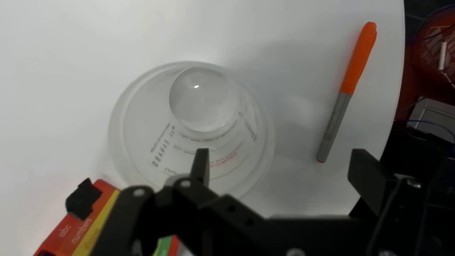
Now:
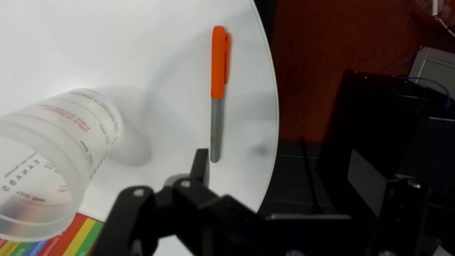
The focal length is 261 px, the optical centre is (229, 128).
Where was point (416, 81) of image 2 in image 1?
[415, 126]
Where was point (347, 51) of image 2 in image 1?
hidden
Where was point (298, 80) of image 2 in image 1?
hidden
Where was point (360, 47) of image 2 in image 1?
hidden
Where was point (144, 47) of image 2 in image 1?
[289, 35]
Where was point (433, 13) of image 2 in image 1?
[439, 68]
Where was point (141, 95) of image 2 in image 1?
[268, 84]
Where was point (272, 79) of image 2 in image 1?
[398, 85]
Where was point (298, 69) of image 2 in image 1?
hidden
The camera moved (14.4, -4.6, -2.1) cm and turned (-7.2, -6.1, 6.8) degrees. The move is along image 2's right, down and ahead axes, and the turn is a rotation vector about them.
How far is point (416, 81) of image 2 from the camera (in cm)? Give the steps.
Match in image 1: (415, 126)
Lens distortion: small
With the camera's turn undone = (415, 126) rotated by (7.2, 6.1, -6.8) degrees = (460, 65)
Parallax in x = 460 - 416 = 44 px
Pixels from centre = 460 - 229 = 231 px
Depth = (focal length × move right - pixels from centre × move ahead) / parallax = (261 × 14.4 - 231 × (-2.1)) / 44 = (3758.4 - (-485.1)) / 44 = 4243.5 / 44 = 96.4 cm
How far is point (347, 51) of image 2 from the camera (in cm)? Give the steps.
Match in image 1: hidden, so can't triangulate
Estimated depth ≈ 98.7 cm
